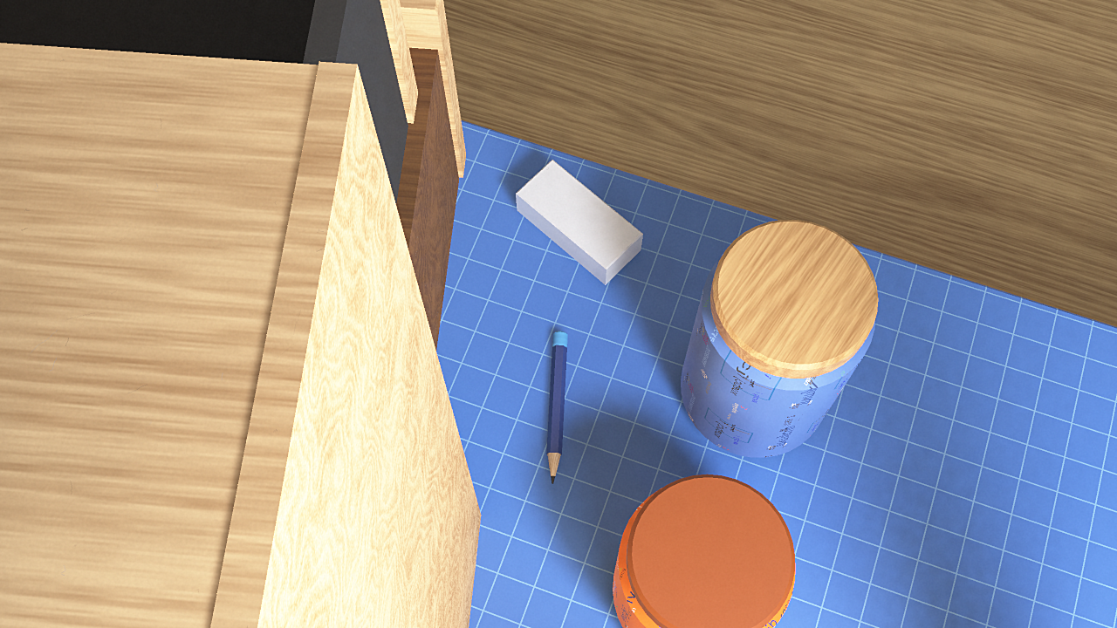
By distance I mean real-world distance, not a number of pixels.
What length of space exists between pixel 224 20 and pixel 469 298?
0.350 metres

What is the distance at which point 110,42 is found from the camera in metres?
0.362

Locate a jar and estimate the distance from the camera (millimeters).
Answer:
[777, 337], 530 millimeters

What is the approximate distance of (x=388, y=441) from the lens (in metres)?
0.332

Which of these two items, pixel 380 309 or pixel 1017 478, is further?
pixel 1017 478

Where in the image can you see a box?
[579, 221]

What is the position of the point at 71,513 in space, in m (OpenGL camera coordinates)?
(-0.089, -0.036, -0.220)

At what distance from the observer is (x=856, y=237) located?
152.6 centimetres

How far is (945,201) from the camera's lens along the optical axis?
154.6 cm

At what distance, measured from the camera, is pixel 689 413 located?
647 mm

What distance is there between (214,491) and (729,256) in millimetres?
358

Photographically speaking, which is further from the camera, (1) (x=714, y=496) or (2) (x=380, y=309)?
(1) (x=714, y=496)

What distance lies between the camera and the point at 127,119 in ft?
0.826

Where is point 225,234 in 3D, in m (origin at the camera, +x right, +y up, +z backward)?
(-0.067, 0.016, -0.241)

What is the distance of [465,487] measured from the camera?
54.6 cm

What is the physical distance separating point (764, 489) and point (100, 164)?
46.1 cm

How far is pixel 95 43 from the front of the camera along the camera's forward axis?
363mm

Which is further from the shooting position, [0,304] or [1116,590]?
[1116,590]

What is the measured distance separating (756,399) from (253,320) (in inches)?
14.27
